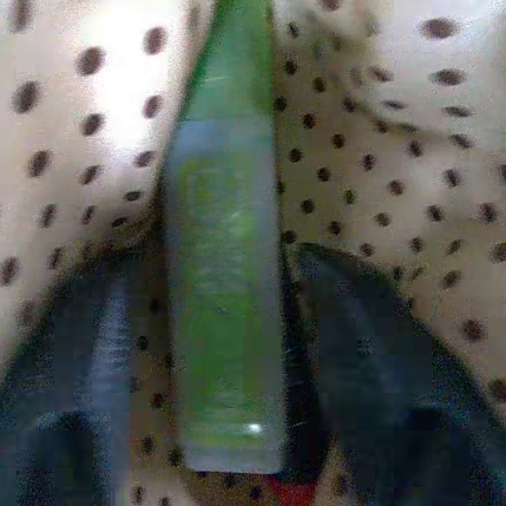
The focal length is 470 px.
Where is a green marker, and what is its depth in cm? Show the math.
Location: (224, 270)
Edges: (213, 23), (230, 471)
Span in pixels = sqrt((230 - 213)^2 + (471 - 23)^2) = 448 px
Actual span ≈ 8.9 cm
Depth = focal length * actual span / span in pixels = 470 * 8.9 / 448 = 9.3 cm
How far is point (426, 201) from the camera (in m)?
0.097
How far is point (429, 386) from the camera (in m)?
0.062
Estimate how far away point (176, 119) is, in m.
0.087
